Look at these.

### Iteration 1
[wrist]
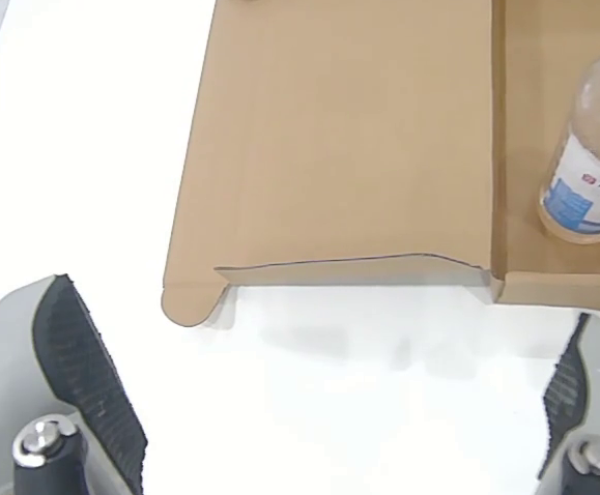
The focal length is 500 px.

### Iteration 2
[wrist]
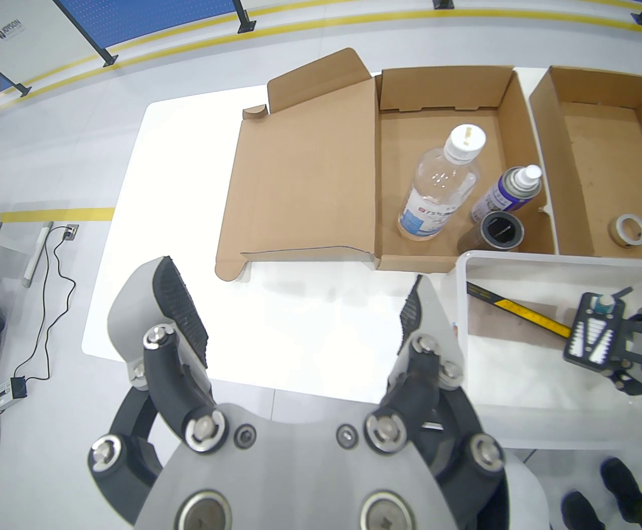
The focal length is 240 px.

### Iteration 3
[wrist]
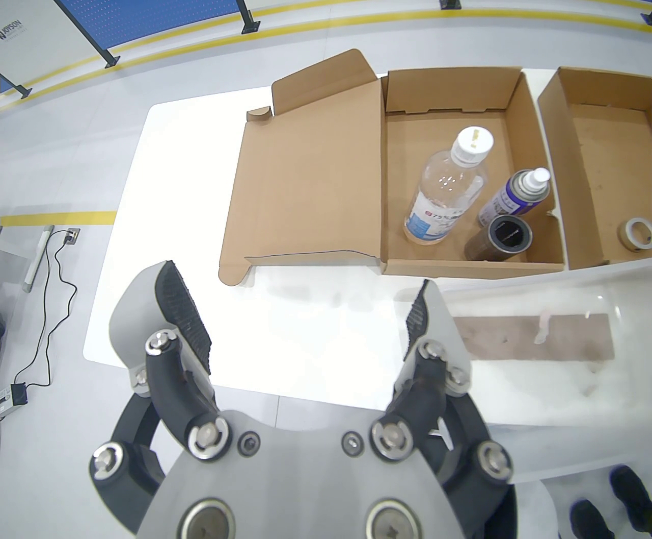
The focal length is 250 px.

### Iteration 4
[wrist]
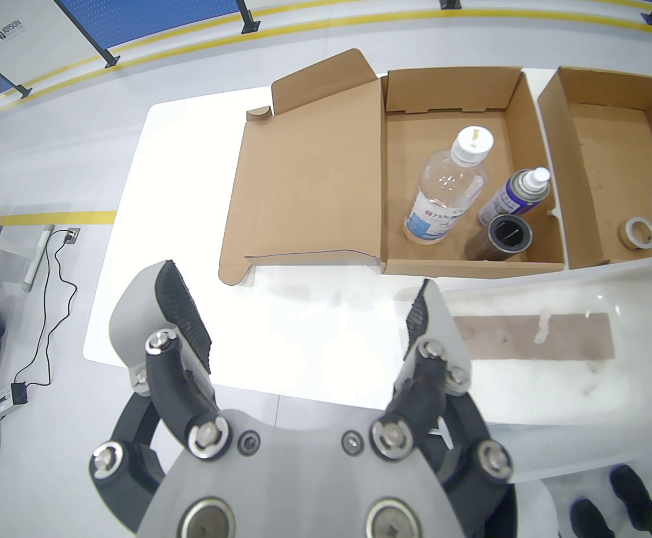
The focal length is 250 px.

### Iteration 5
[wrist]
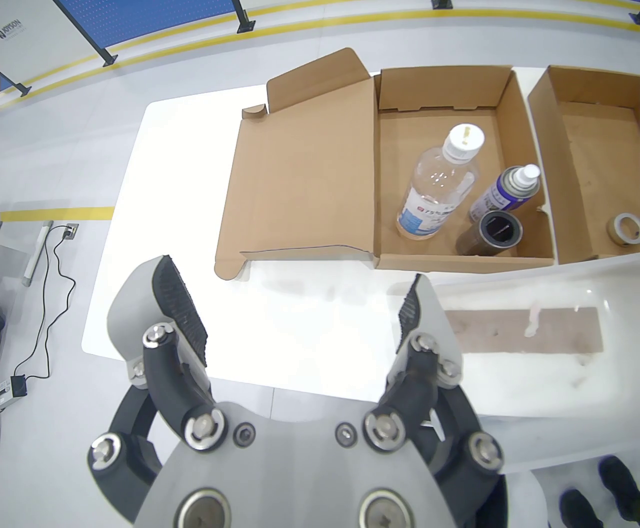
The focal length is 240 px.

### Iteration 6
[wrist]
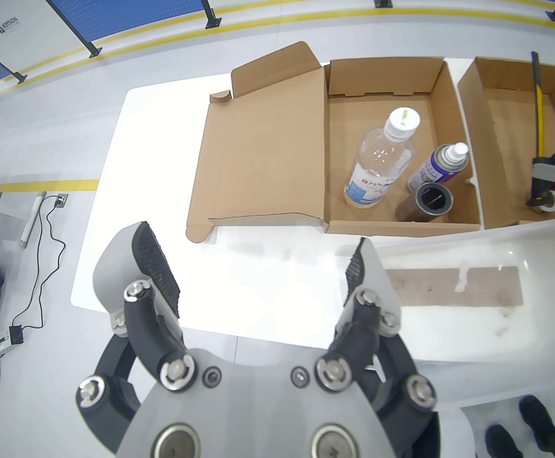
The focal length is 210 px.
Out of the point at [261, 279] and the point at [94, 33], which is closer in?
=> The point at [261, 279].
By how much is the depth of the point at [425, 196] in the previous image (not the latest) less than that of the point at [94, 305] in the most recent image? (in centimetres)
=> 17.1 cm.
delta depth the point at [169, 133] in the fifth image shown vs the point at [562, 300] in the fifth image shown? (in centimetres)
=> 22.1 cm.
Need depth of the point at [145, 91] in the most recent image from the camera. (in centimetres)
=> 55.8 cm.
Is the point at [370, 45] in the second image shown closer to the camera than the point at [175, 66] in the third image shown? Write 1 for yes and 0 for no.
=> 1
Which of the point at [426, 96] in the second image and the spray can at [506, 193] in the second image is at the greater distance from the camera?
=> The point at [426, 96] in the second image.
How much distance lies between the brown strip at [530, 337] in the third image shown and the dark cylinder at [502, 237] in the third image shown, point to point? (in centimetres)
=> 14.5 cm.
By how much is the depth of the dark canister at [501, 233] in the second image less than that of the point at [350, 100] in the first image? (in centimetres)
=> 11.4 cm.
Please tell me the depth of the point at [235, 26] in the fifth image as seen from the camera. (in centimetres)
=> 184.7 cm.
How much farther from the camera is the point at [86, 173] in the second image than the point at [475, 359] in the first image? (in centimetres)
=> 135.4 cm.
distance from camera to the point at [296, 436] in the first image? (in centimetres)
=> 36.9 cm.
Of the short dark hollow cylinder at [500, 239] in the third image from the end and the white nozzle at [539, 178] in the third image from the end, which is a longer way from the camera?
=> The short dark hollow cylinder.
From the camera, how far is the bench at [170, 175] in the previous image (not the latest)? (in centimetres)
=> 50.2 cm.
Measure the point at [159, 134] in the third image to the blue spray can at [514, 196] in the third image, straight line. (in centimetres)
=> 68.8 cm.
